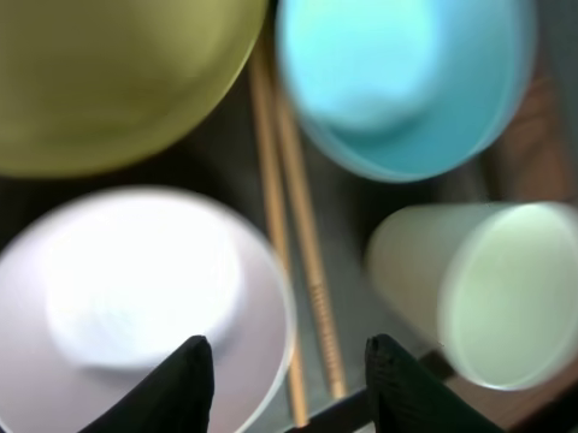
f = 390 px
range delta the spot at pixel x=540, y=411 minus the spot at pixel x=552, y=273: 115mm
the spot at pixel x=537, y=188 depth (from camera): 260mm
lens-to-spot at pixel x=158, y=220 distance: 192mm
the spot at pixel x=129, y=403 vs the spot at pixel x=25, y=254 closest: The spot at pixel x=129, y=403
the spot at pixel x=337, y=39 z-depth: 204mm
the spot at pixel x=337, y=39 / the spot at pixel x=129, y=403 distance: 194mm
